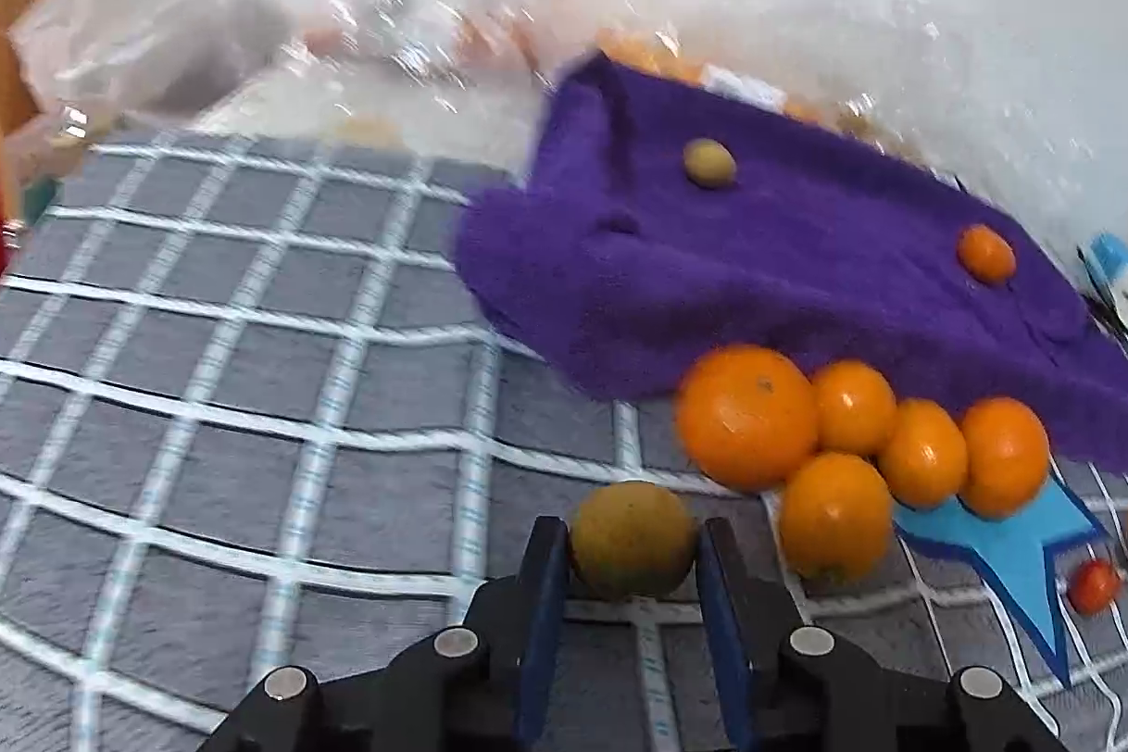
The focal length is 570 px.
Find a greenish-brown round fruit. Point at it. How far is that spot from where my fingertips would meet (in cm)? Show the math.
Where the fingertips would meet: pixel (630, 538), depth: about 13.1 cm
Greenish-brown round fruit: pixel (631, 542), depth: about 11.1 cm
Ahead = object depth - fingertip depth = 11.1 - 13.1 = -2.0 cm
Right of the fingertips: about 0.0 cm
Down from the fingertips: about -0.4 cm
Total distance = sqrt(ahead^2 + right^2 + down^2) = sqrt((-2.0)^2 + 0.0^2 + (-0.4)^2) = 2.0 cm
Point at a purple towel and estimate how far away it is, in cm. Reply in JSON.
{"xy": [780, 292], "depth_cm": 16.4}
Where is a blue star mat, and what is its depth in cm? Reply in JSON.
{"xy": [1009, 542], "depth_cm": 17.5}
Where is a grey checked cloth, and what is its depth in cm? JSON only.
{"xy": [224, 395], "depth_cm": 12.9}
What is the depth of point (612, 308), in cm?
14.8
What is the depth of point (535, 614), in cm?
8.6
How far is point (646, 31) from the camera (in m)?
0.356
